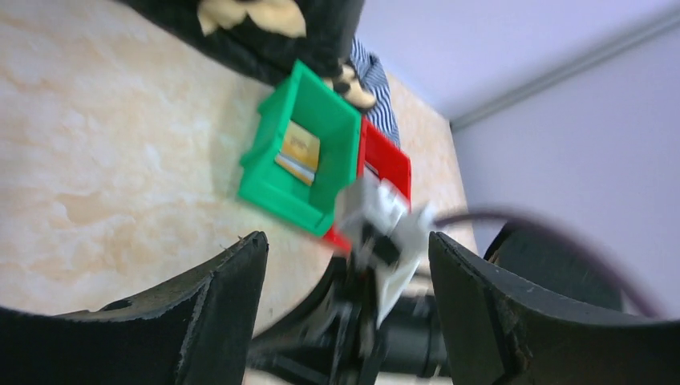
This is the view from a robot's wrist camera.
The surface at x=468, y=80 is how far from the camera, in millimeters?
Maybe 882 millimeters.
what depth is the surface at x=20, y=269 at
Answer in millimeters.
Approximately 242 millimeters.
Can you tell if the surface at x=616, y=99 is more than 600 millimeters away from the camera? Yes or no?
yes
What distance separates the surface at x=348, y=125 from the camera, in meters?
Approximately 0.489 meters.
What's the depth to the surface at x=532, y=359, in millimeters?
The camera is 66 millimeters from the surface at x=532, y=359.
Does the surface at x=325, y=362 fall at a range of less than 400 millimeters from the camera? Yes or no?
yes
